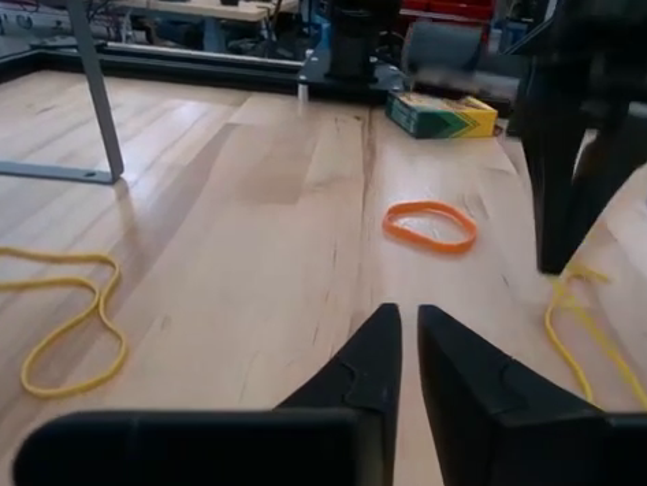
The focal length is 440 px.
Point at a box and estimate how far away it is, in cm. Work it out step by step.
Pixel: (431, 117)
Endpoints: (385, 112), (494, 122)
Apparent span = sqrt((494 - 385)^2 + (122 - 112)^2) = 109 px
Physical span ≈ 11.7 cm
Depth = focal length * physical span / apparent span = 440 * 11.7 / 109 = 47.2 cm
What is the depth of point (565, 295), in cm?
25.5
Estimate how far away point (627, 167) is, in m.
0.190
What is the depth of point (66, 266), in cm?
23.1
